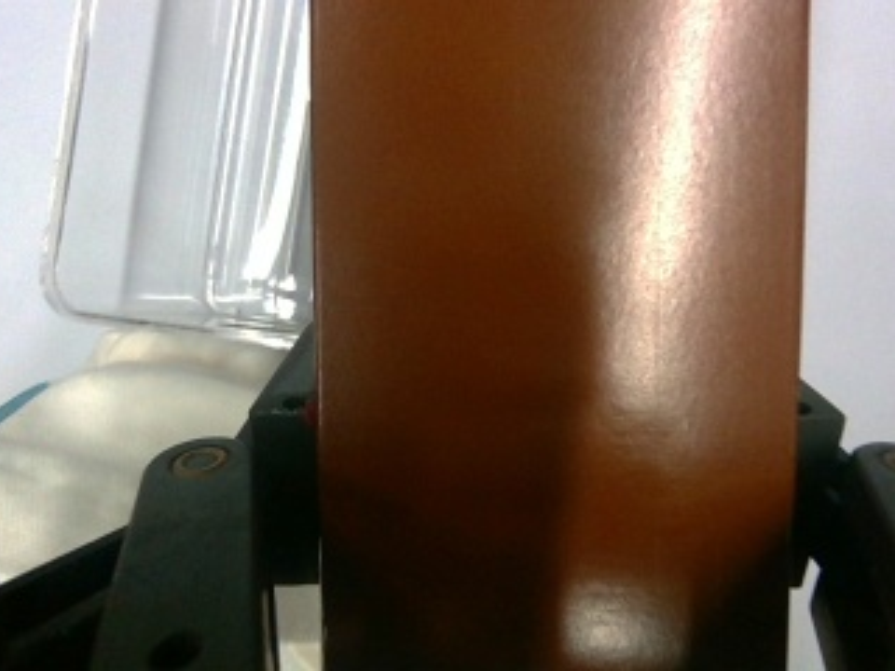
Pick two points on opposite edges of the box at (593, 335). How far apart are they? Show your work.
True size ≈ 5.4 cm
Edges: (323, 335), (798, 335)
Size in the image = 798 − 323 = 475 px
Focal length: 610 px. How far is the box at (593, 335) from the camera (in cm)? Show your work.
Depth = focal length × true size / size in the image = 610 × 5.4 / 475 = 6.9 cm
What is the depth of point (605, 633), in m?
0.071
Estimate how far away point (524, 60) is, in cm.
6.6
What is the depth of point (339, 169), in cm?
6.8
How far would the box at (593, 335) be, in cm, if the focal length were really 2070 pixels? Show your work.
Depth = focal length × true size / size in the image = 2070 × 5.4 / 475 = 23.5 cm
